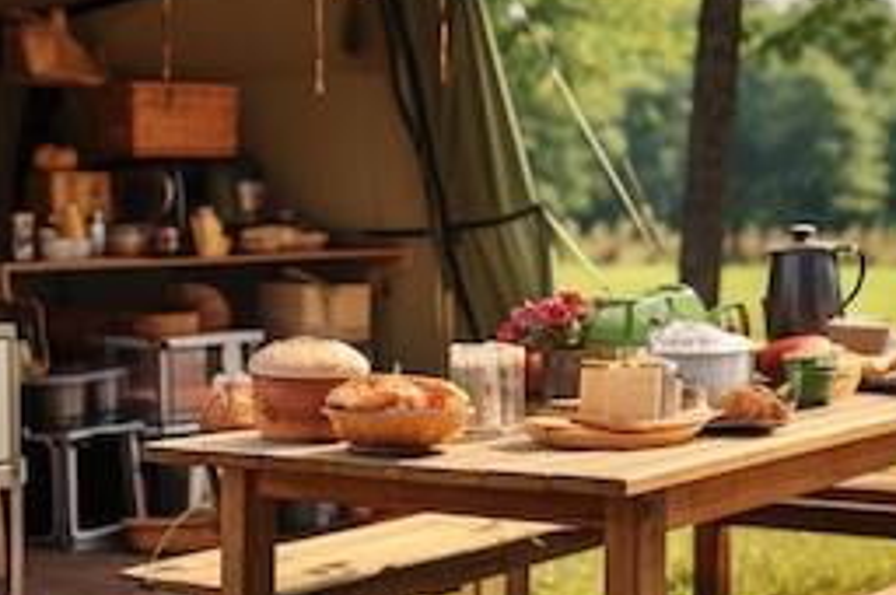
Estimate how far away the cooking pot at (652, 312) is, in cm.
469.1
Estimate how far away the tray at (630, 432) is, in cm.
421.9
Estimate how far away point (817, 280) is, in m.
5.46
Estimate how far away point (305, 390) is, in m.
4.43
